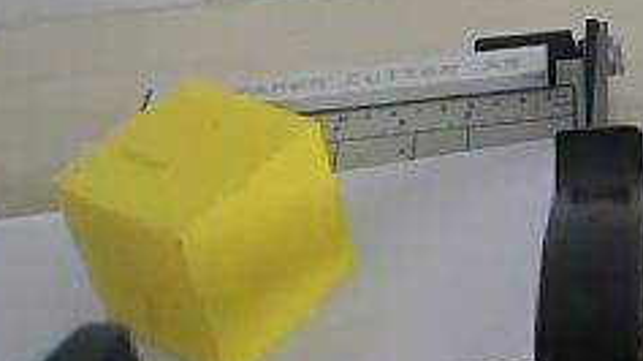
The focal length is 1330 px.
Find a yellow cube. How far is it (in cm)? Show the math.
Pixel: (207, 223)
Edge pixels: (123, 126), (305, 316)
Apparent size = √((305 - 123)² + (316 - 126)²) = 263 px
Actual size ≈ 8.3 cm
Distance from the camera = focal length × actual size / apparent size = 1330 × 8.3 / 263 = 42.0 cm
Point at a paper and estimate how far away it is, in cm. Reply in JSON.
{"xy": [435, 302], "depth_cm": 42.2}
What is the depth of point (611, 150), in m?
0.281
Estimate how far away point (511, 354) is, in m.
0.397
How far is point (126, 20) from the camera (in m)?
0.689
